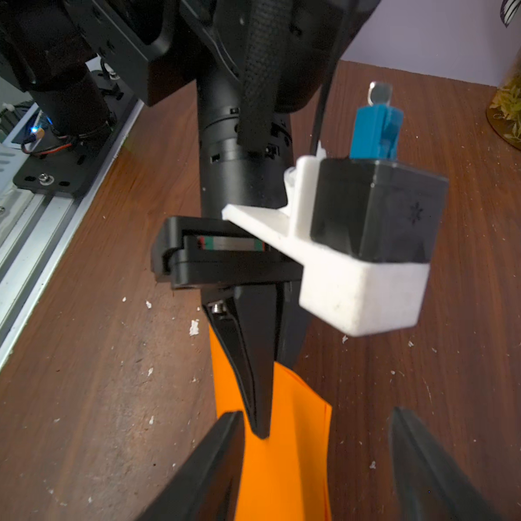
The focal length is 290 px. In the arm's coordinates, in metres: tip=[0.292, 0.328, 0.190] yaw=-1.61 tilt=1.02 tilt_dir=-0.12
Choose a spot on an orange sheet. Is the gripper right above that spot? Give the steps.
Orange sheet: pixel (285, 460)
Going straight down, the gripper lands at: (290, 436)
Error right in the picture: about -0.001 m
Error up in the picture: about -0.010 m
Picture right, in the arm's axes = (cos(yaw), sin(yaw)) = (cos(-1.61), sin(-1.61)) = (-0.039, -0.999)
Picture up, in the arm's axes = (-sin(yaw), cos(yaw)) = (0.999, -0.039)
Move = error right * picture right + error up * picture up = -0.001 * (-0.039, -0.999) + (-0.010) * (0.999, -0.039) = (-0.010, 0.001) m
Target = tip + move = (0.292, 0.328) + (-0.010, 0.001) = (0.282, 0.329) m
Length of the move = sqrt((-0.010)^2 + 0.001^2) = 0.010 m
Lined up (within 0.02 m)? 0.010 < 0.02, so yes
